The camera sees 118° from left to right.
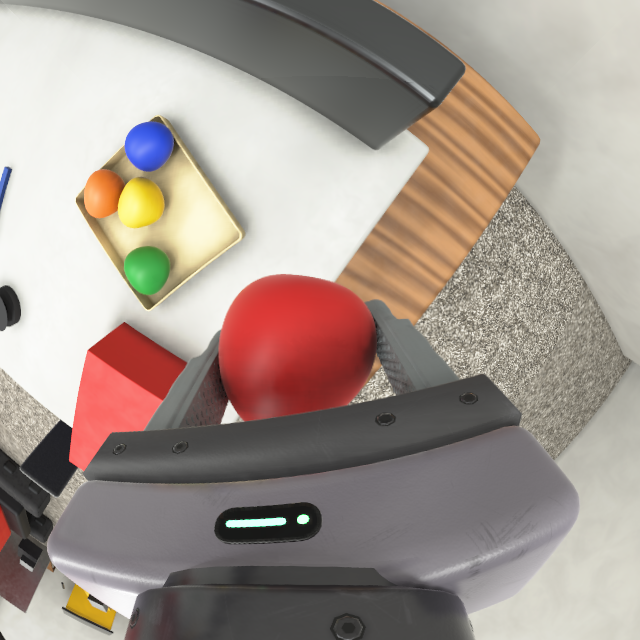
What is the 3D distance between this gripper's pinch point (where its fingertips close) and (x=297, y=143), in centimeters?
38.0

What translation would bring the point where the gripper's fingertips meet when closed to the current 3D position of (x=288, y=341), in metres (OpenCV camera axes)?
(0.000, 0.000, -0.071)

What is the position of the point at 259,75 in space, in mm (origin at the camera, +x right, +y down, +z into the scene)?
(-94, -380, 372)

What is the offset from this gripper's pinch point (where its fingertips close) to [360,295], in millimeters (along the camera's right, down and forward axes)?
(102, -62, 505)

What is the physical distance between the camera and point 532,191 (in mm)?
1230

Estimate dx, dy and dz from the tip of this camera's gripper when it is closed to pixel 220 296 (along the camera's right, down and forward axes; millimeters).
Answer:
(-160, -48, 331)

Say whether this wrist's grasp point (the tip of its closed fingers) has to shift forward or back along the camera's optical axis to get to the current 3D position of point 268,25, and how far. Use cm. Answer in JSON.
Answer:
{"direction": "forward", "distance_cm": 2.3}

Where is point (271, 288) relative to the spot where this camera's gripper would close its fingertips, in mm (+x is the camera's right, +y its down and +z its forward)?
(-9, -21, -57)

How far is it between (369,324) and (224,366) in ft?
0.22

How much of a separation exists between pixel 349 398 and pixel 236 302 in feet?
0.22

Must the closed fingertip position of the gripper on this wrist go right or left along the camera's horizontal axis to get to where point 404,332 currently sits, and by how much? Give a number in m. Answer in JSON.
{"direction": "right", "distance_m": 0.047}

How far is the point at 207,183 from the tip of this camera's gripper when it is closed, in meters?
0.35

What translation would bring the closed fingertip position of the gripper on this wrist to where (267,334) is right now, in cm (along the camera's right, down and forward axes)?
(-0.8, -0.2, -7.1)

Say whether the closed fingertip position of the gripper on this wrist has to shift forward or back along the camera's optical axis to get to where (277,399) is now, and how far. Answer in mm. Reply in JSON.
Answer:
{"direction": "back", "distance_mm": 69}

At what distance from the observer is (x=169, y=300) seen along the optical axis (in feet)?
1.69

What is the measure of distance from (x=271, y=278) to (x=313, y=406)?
60 mm

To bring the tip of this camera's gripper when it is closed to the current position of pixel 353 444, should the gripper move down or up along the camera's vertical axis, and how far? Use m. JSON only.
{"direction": "down", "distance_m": 0.018}

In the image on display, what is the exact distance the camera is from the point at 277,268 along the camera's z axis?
0.51m

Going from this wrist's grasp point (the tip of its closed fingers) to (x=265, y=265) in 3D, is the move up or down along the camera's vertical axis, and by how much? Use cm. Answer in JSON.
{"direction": "up", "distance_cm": 9.8}

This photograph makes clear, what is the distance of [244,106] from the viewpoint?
40.7 centimetres
